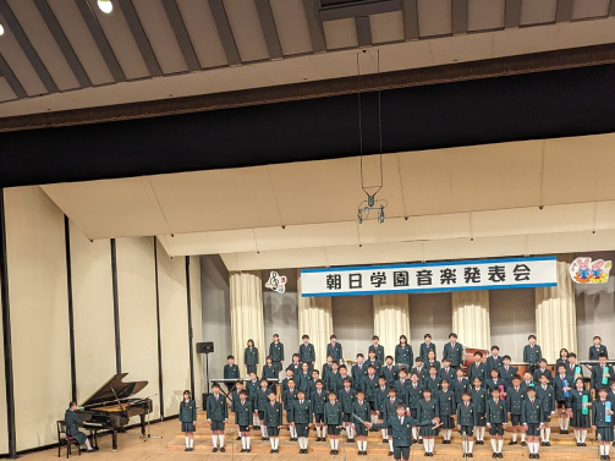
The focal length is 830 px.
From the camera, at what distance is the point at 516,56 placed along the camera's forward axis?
35.6 ft

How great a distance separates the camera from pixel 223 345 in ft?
67.2

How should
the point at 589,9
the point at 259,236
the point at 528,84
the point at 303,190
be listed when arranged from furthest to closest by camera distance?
the point at 259,236 → the point at 303,190 → the point at 528,84 → the point at 589,9

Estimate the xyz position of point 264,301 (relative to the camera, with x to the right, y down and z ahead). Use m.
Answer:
(-1.07, 1.76, 20.69)

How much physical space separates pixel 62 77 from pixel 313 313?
34.7ft

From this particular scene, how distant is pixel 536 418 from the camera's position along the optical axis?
12555 millimetres

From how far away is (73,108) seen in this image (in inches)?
474

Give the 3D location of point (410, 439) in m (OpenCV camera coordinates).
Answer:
(1.34, 2.77, 11.09)

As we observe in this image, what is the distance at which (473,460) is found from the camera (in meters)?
12.5

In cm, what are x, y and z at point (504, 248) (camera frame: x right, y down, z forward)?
(403, 43, 1817)

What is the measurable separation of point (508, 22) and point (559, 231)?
27.9 ft

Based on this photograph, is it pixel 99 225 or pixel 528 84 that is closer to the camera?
pixel 528 84

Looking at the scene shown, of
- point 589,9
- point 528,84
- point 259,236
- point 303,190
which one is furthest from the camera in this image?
point 259,236

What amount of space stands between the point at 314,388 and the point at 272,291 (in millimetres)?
6944

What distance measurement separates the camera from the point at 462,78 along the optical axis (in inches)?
432

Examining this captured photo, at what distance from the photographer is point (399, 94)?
36.8 ft

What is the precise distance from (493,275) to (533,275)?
0.78 metres

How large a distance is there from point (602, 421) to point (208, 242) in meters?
8.85

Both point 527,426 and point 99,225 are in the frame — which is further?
point 99,225

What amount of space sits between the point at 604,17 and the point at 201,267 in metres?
12.8

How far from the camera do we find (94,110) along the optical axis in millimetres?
12002

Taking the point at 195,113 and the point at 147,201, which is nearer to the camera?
the point at 195,113

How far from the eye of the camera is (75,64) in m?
10.2
